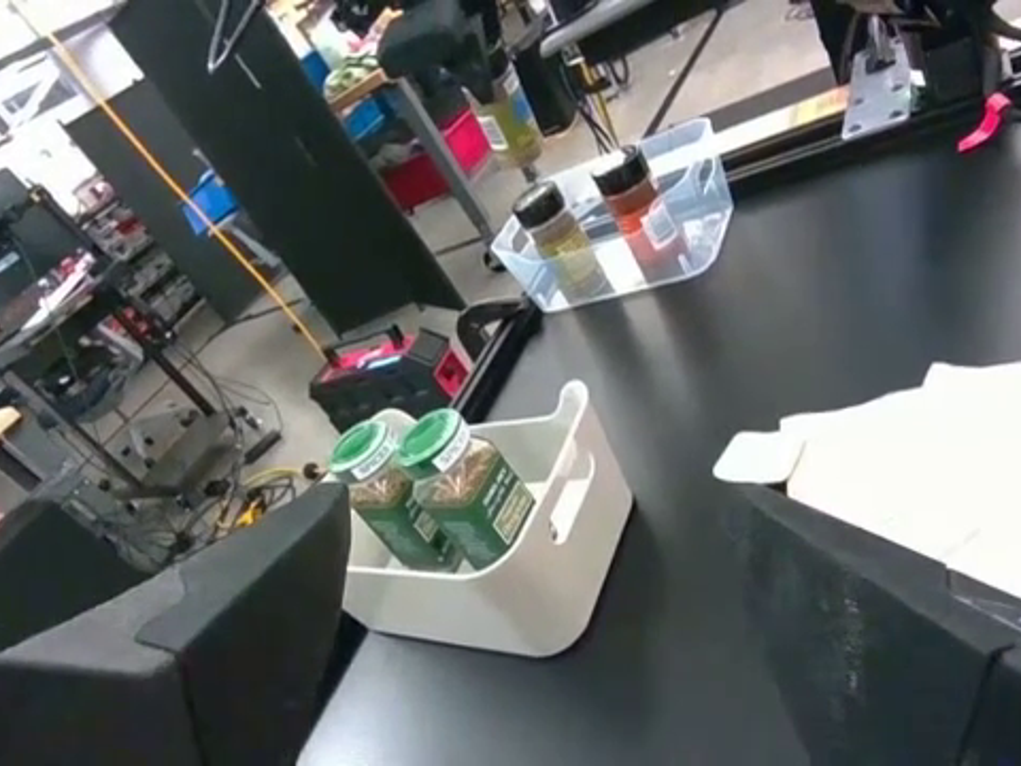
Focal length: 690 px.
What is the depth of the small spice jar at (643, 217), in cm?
57.3
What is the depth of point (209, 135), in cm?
305.9
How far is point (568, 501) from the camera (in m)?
0.37
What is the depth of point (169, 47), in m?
2.82
